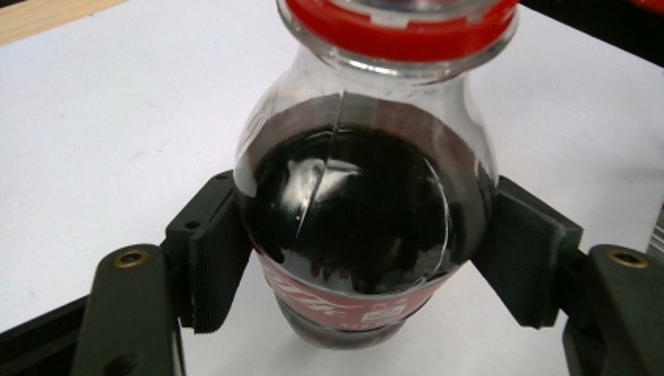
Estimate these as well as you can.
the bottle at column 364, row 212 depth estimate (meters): 0.070
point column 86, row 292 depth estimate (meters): 0.193
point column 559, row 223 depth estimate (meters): 0.074
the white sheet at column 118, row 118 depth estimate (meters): 0.261
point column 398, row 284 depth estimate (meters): 0.075
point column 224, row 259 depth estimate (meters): 0.082
